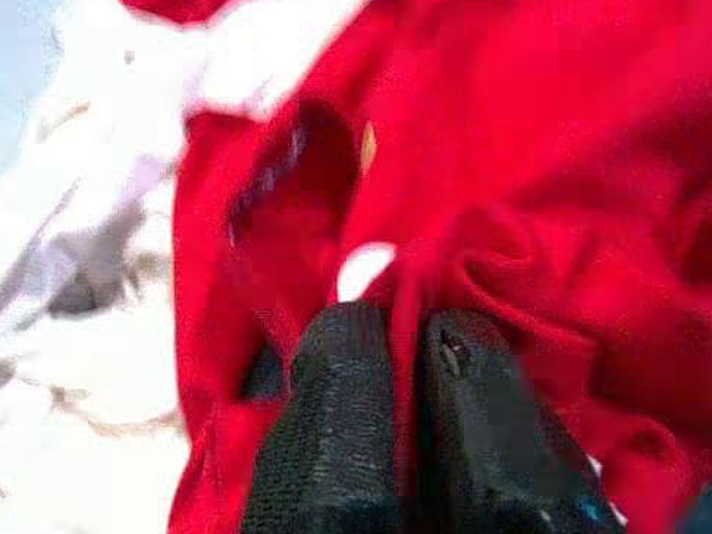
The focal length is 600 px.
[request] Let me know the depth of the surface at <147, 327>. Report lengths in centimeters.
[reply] around 23.7 centimeters
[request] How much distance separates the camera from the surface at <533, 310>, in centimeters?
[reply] around 9.7 centimeters
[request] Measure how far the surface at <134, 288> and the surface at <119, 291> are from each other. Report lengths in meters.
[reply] around 0.006 meters
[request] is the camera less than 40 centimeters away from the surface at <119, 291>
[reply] yes
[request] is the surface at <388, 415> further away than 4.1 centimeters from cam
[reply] yes
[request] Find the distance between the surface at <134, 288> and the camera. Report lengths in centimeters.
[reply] around 25.6 centimeters
